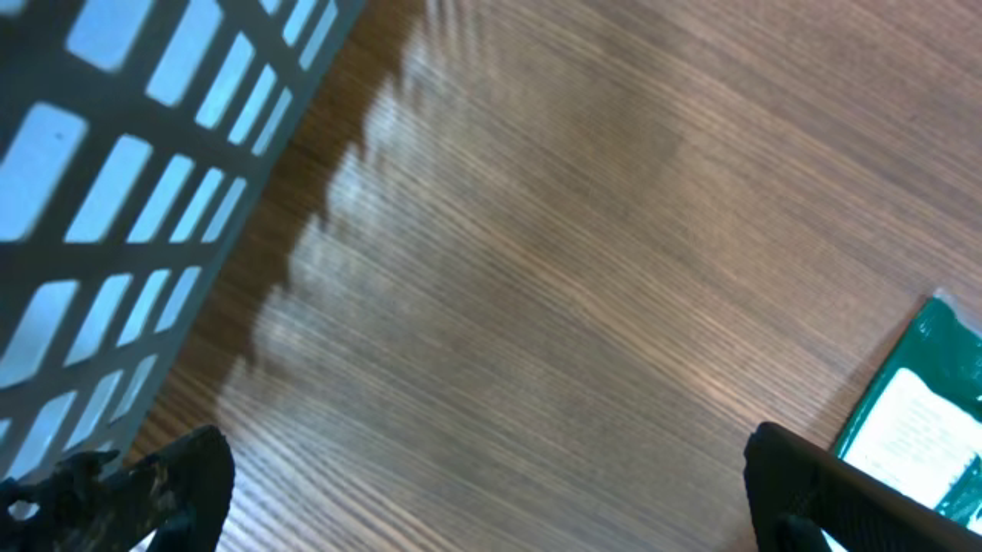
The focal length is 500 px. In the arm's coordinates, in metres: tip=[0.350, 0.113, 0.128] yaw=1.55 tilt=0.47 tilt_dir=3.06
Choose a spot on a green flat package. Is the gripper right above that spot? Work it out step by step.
Green flat package: at (921, 430)
Spot straight below the gripper: (481, 352)
Gap right in the picture ≈ 0.211 m
Gap up in the picture ≈ -0.035 m
Picture right, in the arm's axes = (cos(yaw), sin(yaw)) = (cos(1.55), sin(1.55)) = (0.021, 1.000)
Picture up, in the arm's axes = (-sin(yaw), cos(yaw)) = (-1.000, 0.021)
Move = gap right × picture right + gap up × picture up = 0.211 × (0.021, 1.000) + (-0.035) × (-1.000, 0.021) = (0.039, 0.210) m
Goal = tip + move = (0.350, 0.113) + (0.039, 0.210) = (0.389, 0.323) m
Distance to move = √(0.039² + 0.210²) = 0.214 m
Lined up (within 0.02 m)? 0.214 ≥ 0.02, so no
